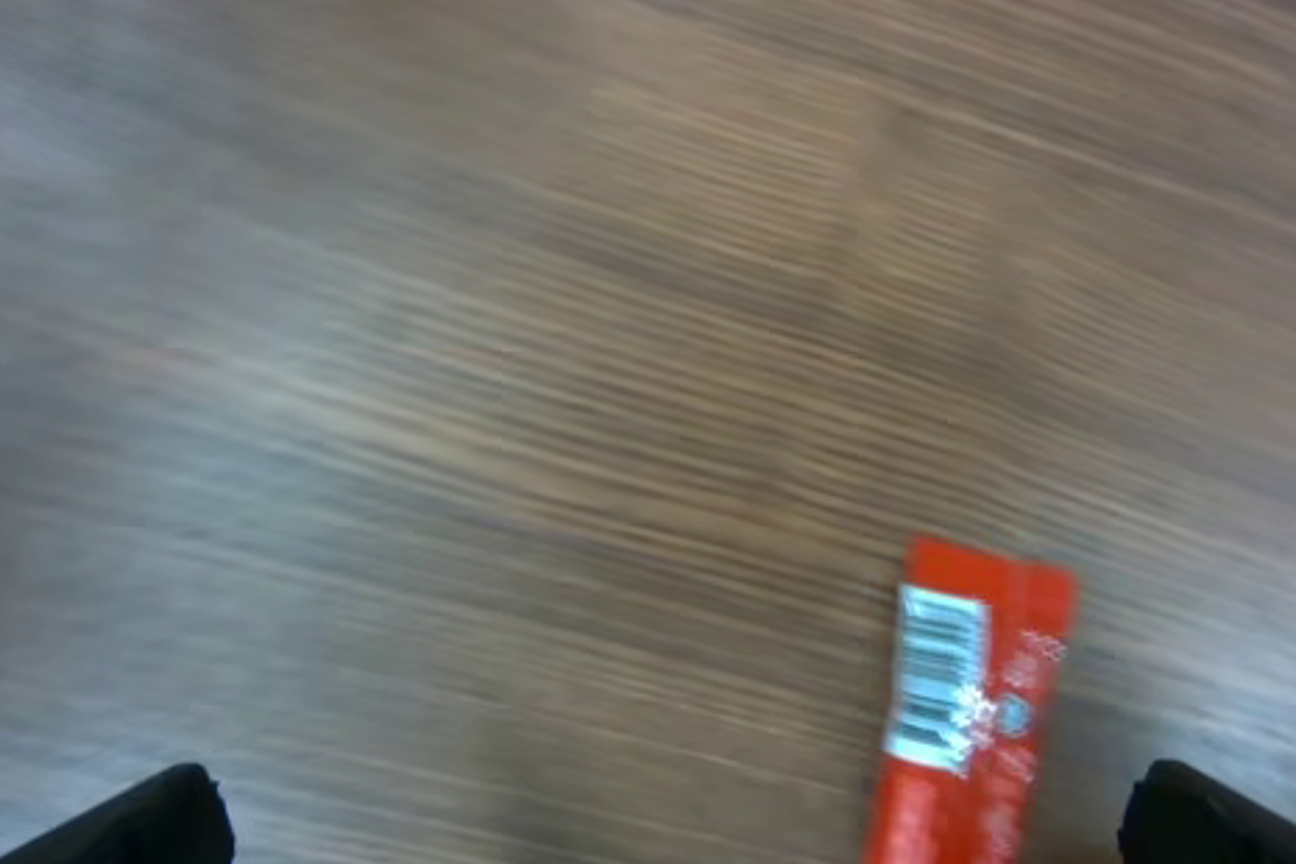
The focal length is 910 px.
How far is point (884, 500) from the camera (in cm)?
17.8
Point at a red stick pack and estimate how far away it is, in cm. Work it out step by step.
Position in the image: (988, 606)
Edge pixels: (882, 765), (1027, 795)
Apparent size = √((1027 - 882)² + (795 - 765)²) = 148 px
Actual size ≈ 2.9 cm
Distance = focal length · actual size / apparent size = 910 · 2.9 / 148 = 17.8 cm
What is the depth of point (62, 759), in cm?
15.9
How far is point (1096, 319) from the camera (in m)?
0.184
